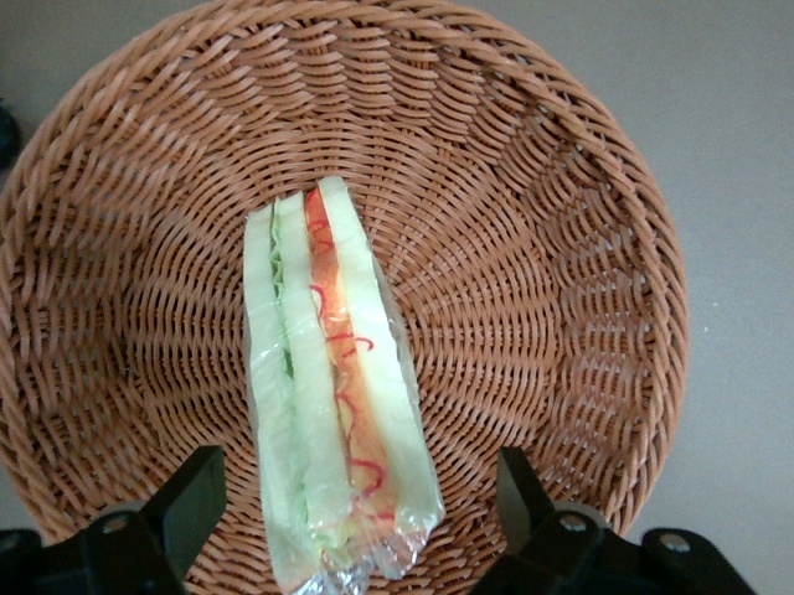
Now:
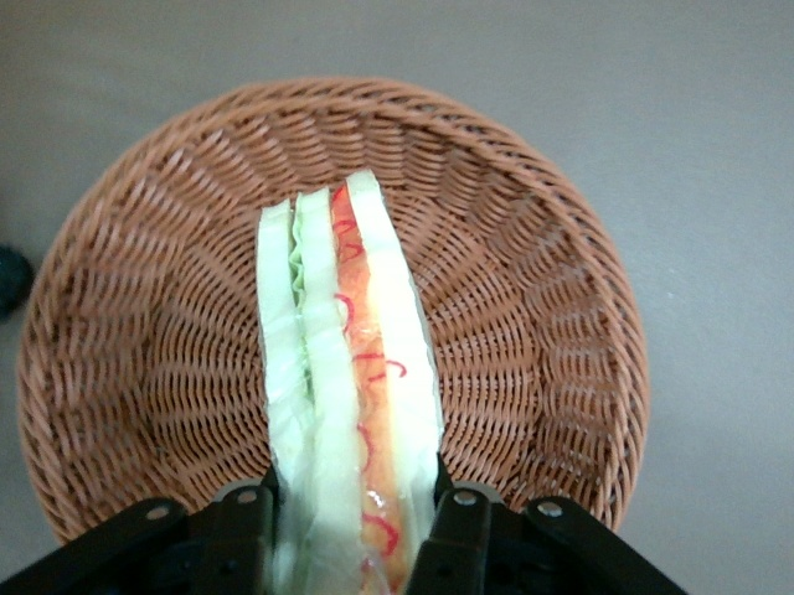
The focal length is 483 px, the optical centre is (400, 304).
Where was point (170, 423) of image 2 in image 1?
[147, 344]
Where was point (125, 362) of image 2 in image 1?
[111, 265]
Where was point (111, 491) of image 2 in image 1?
[66, 405]
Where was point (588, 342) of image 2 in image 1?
[623, 360]
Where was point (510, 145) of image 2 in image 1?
[603, 126]
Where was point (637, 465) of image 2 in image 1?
[644, 497]
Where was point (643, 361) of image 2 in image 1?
[679, 392]
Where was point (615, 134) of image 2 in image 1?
[697, 146]
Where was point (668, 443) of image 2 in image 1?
[661, 477]
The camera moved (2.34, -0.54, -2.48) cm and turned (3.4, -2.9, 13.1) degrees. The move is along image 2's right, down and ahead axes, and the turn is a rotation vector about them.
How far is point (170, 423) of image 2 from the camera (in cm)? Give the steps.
Same point in image 1: (147, 344)
Lens distortion: small
Without the rotation = (147, 344) rotated by (-3.4, 2.9, -13.1) degrees = (193, 424)
Parallax in x = 193 - 170 = 23 px
Pixels from centre = 193 - 400 = -207 px
Depth = (focal length * move right - pixels from centre * move ahead) / parallax = (483 * 2.34 - (-207) * (-2.48)) / 23 = (1130.22 - 513.36) / 23 = 616.86 / 23 = 26.8 cm
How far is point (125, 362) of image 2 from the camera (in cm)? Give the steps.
Same point in image 1: (111, 265)
Lens distortion: small
Without the rotation = (111, 265) rotated by (-3.4, 2.9, -13.1) degrees = (145, 356)
Parallax in x = 145 - 125 = 20 px
Pixels from centre = 145 - 400 = -255 px
Depth = (focal length * move right - pixels from centre * move ahead) / parallax = (483 * 2.34 - (-255) * (-2.48)) / 20 = (1130.22 - 632.4) / 20 = 497.82 / 20 = 24.9 cm
